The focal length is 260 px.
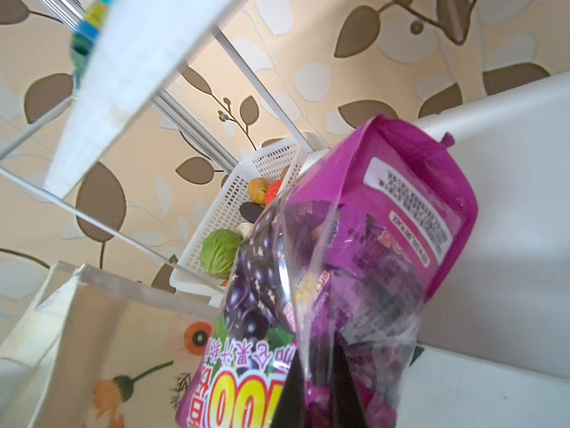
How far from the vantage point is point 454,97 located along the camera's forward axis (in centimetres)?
37.8

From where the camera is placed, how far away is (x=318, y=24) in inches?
15.18

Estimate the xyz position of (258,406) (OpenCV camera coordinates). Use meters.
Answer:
(-0.009, 0.069, 0.101)

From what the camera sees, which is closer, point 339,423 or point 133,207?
point 339,423

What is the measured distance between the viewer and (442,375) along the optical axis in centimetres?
25.1

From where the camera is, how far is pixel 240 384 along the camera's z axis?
11.0 cm

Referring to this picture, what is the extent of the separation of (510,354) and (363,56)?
0.407 meters

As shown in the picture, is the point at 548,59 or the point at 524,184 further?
the point at 548,59

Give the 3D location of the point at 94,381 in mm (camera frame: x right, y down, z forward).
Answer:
(-102, 85, 157)

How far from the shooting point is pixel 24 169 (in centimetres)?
52.0

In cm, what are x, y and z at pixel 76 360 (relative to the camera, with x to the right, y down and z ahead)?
(-10.8, 7.2, 15.3)

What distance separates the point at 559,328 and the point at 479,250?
0.050 metres

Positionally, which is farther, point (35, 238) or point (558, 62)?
point (35, 238)

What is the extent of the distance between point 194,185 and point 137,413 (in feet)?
1.955

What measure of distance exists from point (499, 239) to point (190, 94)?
658mm

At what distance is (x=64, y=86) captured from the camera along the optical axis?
56.6 cm

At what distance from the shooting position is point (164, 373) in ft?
0.617

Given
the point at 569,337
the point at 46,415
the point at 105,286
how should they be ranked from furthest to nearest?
the point at 105,286, the point at 46,415, the point at 569,337

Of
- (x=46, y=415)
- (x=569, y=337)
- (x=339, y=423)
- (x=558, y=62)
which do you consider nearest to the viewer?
(x=339, y=423)

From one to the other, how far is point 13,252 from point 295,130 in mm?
520

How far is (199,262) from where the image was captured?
0.613 m

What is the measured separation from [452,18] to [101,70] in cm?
41.1

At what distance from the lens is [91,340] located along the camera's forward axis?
0.529ft
